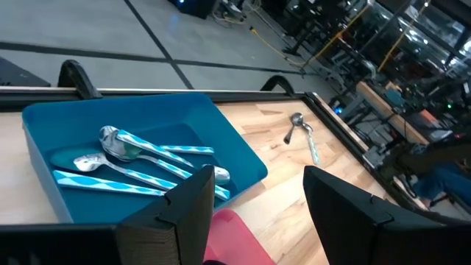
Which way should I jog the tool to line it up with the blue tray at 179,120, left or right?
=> From what I can see, left.
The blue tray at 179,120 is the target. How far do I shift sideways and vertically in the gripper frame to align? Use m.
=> Shift 0.114 m to the left and 0.063 m down.
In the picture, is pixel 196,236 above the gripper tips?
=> No.
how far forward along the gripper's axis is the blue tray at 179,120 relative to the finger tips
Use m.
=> 0.305 m in the pointing direction.
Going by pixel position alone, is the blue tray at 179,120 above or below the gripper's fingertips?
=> In the camera image, the blue tray at 179,120 is above the gripper's fingertips.
